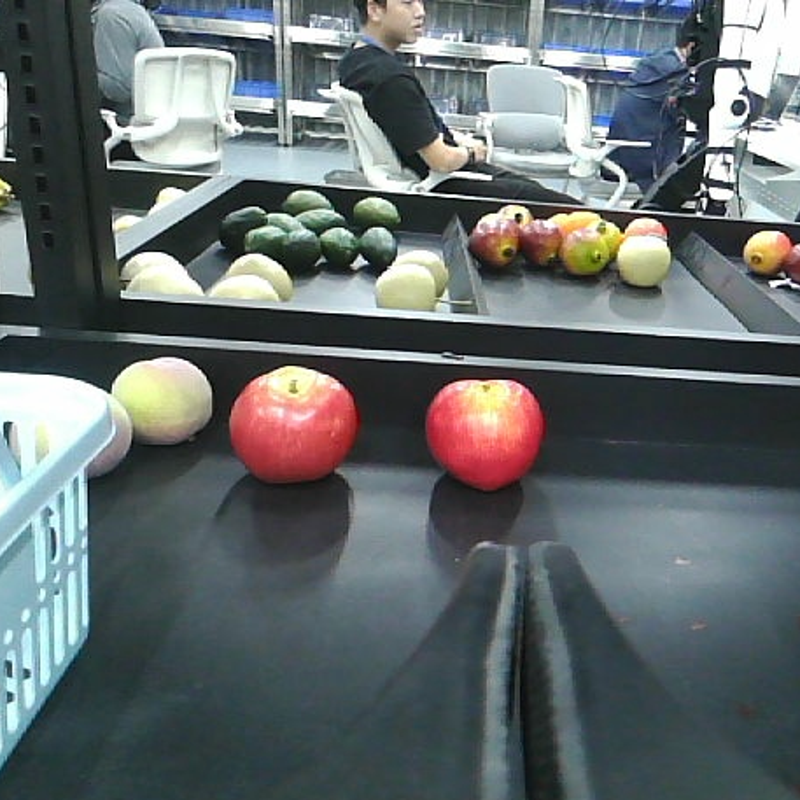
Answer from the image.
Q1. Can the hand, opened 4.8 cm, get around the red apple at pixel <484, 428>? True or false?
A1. False

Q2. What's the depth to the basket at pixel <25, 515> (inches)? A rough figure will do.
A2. Close to 15 in.

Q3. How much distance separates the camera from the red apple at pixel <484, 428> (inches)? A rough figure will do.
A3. I'd say 28 in.

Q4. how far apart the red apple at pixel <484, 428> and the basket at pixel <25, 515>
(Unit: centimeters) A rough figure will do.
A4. Around 37 cm, point to point.

